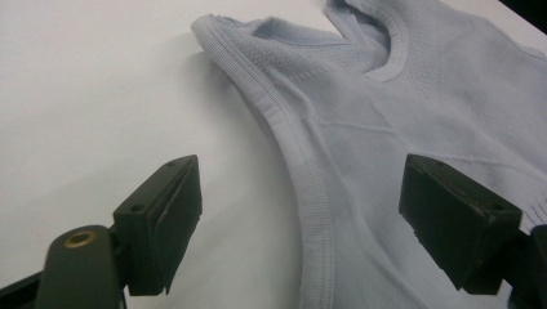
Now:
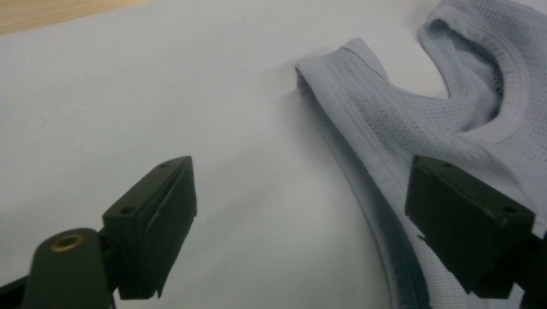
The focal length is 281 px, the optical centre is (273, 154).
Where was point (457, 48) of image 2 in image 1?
[360, 22]
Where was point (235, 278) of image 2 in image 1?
hidden
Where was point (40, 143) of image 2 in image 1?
out of view
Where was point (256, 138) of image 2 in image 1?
[159, 92]
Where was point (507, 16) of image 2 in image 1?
out of view
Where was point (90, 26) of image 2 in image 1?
out of view
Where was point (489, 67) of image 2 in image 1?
[386, 35]
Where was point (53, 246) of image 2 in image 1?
on the gripper
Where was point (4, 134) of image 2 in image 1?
out of view
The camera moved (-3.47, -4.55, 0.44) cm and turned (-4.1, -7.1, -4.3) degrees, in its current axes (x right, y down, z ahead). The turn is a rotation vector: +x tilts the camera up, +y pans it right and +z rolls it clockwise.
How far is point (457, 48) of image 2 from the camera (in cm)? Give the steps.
In image 1: (360, 22)
Lens distortion: small
Corrected for the turn = (360, 22) rotated by (4.1, 7.1, 4.3) degrees = (416, -2)
Parallax in y = -2 − 48 = -50 px
Pixels from centre = -2 − 154 = -156 px
Depth = (focal length × move down − pixels from centre × move ahead) / parallax = (281 × (-4.55) − (-156) × 0.44) / (-50) = (-1278.55 − (-68.64)) / (-50) = -1209.91 / (-50) = 24.2 cm
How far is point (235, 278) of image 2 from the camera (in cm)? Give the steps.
In image 1: hidden, so can't triangulate
Depth ≈ 13.7 cm
